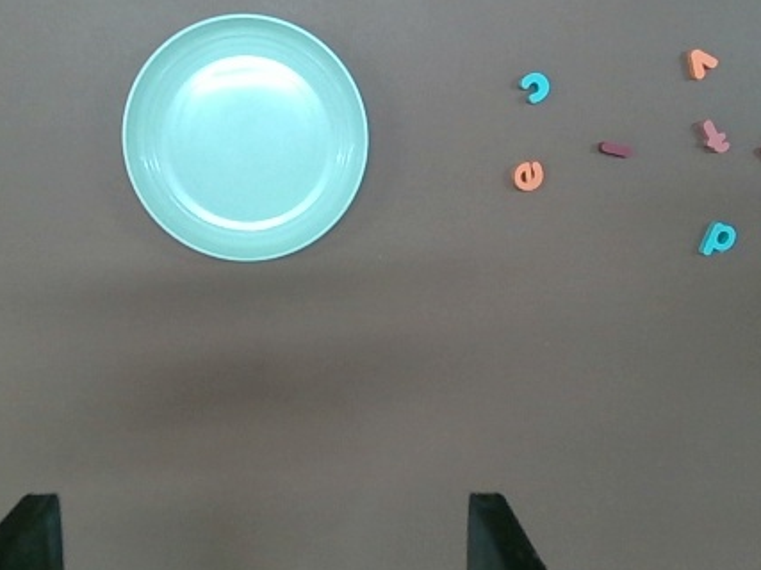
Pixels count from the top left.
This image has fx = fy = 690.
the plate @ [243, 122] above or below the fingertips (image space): above
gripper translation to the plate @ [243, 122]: left by 4.6cm / up by 12.9cm / forward by 42.4cm
